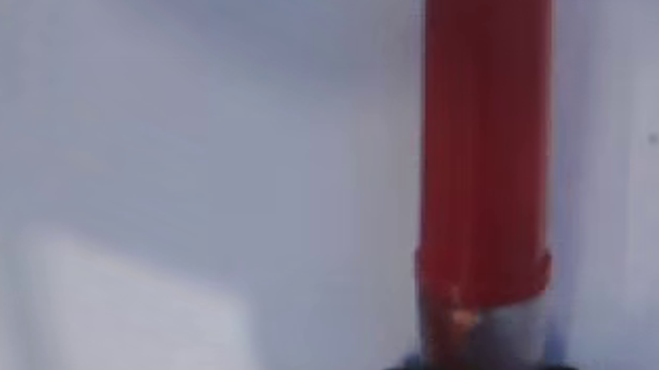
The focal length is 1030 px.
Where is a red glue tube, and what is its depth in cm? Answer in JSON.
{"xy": [485, 265], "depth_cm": 10.2}
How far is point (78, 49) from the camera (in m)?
0.110
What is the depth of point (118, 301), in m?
0.121
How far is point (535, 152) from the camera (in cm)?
10.1
